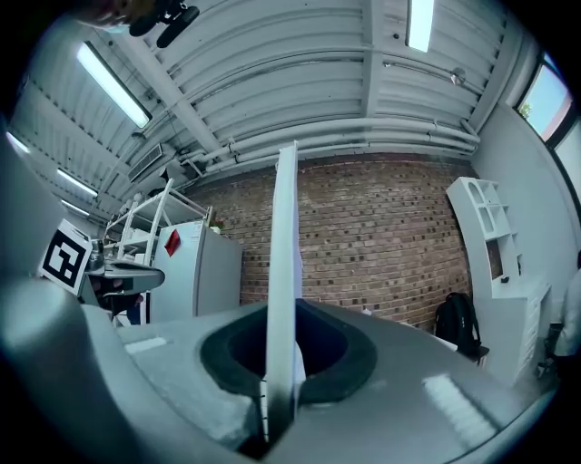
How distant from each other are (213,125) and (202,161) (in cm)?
49.5

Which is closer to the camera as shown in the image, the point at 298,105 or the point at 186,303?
the point at 186,303

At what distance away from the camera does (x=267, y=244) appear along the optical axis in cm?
130.4

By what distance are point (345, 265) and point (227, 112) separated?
81.83 inches

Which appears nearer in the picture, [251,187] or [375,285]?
[375,285]

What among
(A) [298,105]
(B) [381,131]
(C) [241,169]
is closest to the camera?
(B) [381,131]

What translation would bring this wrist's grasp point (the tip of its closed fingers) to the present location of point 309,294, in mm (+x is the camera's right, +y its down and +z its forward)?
(167, 472, 966)

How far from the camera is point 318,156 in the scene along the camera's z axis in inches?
60.12

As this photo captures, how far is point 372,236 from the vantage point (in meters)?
1.102

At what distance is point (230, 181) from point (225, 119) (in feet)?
2.655

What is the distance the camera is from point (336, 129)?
1217 mm

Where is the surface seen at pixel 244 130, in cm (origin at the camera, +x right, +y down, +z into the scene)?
(-57.7, -129.4, 147.5)

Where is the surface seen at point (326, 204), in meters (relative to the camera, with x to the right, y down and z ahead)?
(0.356, -0.269, 1.299)

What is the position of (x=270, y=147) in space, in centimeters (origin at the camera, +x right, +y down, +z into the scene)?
(-21.8, -93.6, 136.5)

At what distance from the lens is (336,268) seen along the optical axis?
109.3 centimetres

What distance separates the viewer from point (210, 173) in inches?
63.40

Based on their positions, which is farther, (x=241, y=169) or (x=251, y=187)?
(x=241, y=169)

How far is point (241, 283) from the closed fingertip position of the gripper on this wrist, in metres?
1.296

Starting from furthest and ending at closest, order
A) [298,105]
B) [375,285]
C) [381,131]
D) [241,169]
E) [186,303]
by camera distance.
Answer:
[241,169] > [298,105] > [381,131] > [375,285] > [186,303]

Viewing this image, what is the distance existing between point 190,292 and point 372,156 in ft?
6.974

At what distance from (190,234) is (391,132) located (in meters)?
2.072

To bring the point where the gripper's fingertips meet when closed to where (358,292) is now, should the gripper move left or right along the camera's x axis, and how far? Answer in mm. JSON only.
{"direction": "right", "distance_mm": 559}

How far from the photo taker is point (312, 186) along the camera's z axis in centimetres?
140.3

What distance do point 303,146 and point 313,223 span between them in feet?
2.792

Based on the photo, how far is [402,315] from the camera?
2.721 feet

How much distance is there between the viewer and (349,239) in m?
1.142

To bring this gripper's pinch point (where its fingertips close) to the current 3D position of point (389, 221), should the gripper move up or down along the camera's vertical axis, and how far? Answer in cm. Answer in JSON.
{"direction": "up", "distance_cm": 14.8}
